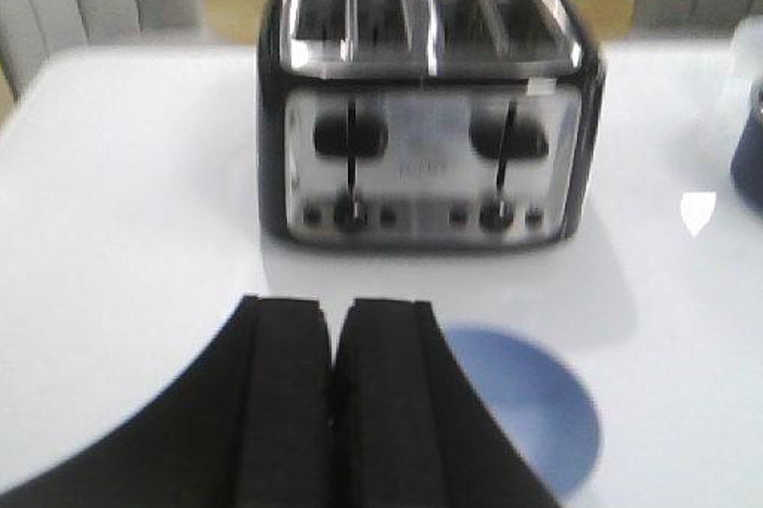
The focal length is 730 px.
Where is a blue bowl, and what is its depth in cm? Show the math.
Location: (522, 410)
Edge pixels: (481, 323), (592, 471)
Size in pixels = √((592 - 481)² + (471 - 323)²) = 185 px
True size ≈ 10.9 cm
Depth = focal length · true size / size in pixels = 730 · 10.9 / 185 = 43.0 cm
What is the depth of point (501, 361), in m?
0.474
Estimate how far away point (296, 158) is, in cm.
54.3
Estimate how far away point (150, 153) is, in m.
0.734
